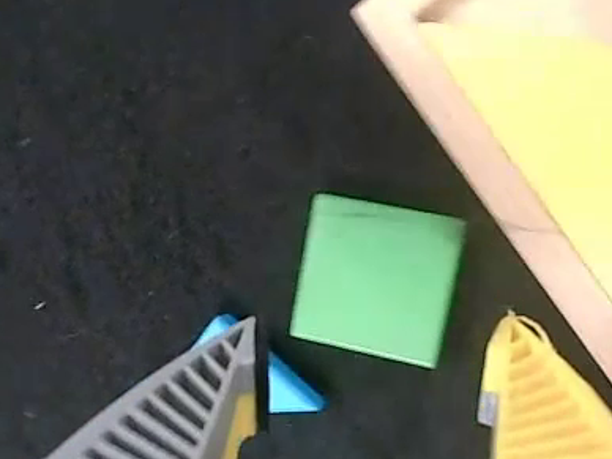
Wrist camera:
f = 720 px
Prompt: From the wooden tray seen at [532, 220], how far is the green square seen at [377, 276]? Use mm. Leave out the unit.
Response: 37

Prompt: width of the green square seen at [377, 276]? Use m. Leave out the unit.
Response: 0.036

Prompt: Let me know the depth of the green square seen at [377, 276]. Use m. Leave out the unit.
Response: 0.166

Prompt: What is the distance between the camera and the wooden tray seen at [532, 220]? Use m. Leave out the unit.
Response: 0.160

